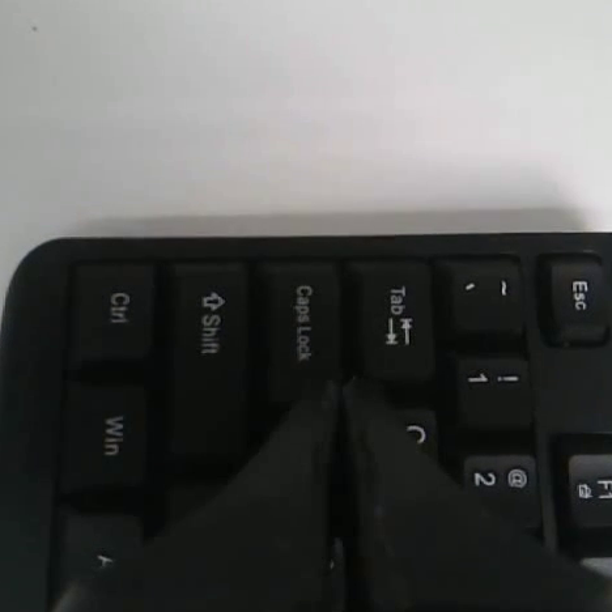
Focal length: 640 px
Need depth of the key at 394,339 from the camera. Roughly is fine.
Estimated at 0.13 meters.
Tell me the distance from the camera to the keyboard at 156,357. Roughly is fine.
Around 0.13 meters.
